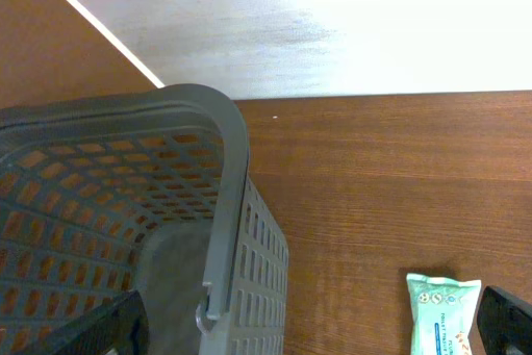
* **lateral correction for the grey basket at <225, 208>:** left
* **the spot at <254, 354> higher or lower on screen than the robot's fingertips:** lower
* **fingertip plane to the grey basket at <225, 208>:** 11.6cm
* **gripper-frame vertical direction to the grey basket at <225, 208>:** down
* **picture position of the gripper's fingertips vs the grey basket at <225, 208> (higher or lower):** lower
